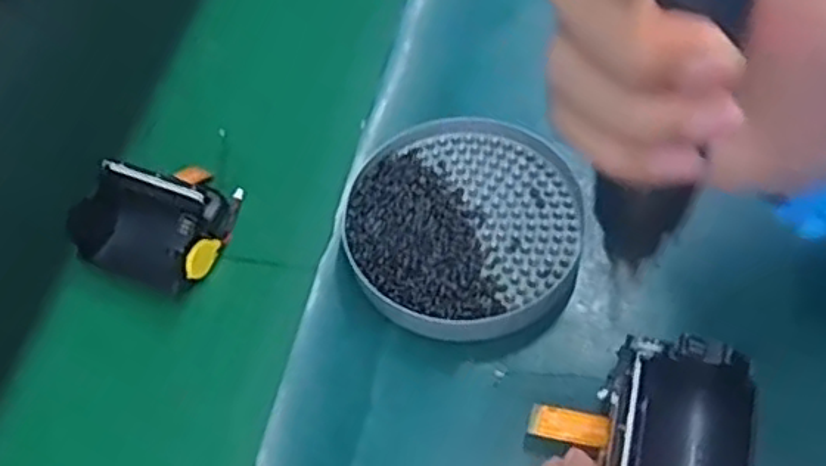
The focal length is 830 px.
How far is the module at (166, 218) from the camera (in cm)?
41.9
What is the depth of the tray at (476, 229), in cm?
40.2
